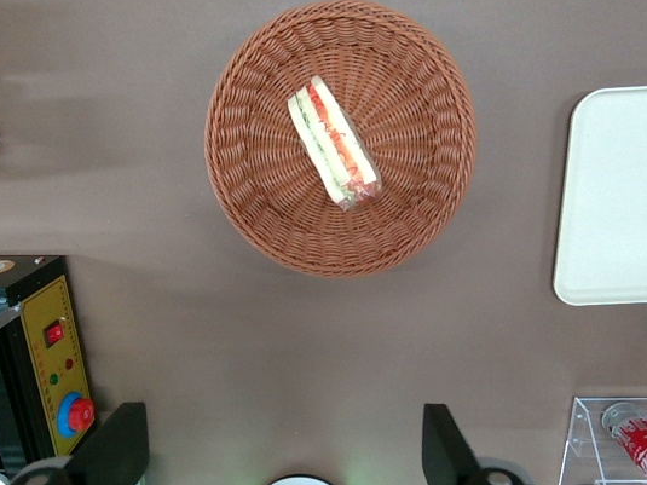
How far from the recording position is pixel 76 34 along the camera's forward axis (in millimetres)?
539

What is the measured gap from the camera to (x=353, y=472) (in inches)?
27.76

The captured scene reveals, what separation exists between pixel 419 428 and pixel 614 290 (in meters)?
0.327

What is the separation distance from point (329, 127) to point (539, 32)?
26.3 cm

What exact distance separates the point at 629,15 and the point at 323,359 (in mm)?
543

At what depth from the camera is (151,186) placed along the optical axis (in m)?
0.588

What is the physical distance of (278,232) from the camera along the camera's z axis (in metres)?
0.567

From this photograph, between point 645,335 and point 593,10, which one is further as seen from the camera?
point 645,335

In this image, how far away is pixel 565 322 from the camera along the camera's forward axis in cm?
62.0

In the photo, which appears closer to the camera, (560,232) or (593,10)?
(593,10)

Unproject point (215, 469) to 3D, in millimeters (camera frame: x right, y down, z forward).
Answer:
(-168, 354, 715)

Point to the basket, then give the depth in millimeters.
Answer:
(252, 182), 565 millimeters

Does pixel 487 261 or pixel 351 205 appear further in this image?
pixel 487 261

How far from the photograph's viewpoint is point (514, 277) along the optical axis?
23.80 inches

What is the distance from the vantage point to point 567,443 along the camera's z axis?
0.673 meters

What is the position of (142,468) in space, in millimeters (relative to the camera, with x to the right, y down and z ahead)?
(-56, 69, 141)

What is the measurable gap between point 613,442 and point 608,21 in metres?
0.557

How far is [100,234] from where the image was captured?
609 millimetres
